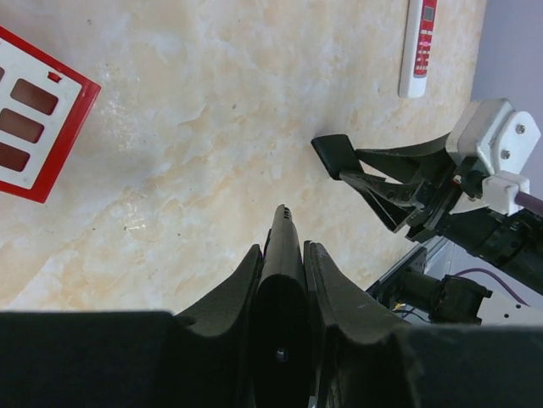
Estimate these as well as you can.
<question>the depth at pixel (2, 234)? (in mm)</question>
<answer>Pixel (2, 234) sits about 199 mm away.</answer>
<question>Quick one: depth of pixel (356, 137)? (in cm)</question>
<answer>It's about 43.3 cm away.</answer>
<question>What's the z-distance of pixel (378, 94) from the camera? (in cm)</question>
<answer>Maybe 44.3 cm.</answer>
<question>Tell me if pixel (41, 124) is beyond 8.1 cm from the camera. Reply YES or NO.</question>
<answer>YES</answer>
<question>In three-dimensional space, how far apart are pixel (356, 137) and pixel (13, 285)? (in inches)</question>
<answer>roughly 14.0 in</answer>
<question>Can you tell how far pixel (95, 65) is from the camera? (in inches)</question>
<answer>Close to 8.3 in.</answer>
